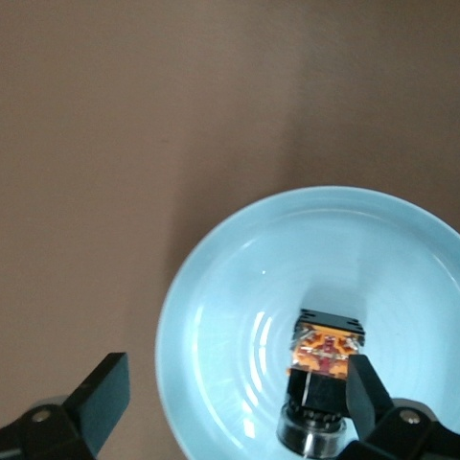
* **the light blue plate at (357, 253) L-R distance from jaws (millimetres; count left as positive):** -61
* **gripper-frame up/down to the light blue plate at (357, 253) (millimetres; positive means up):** 49
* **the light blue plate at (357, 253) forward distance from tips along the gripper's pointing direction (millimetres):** 38
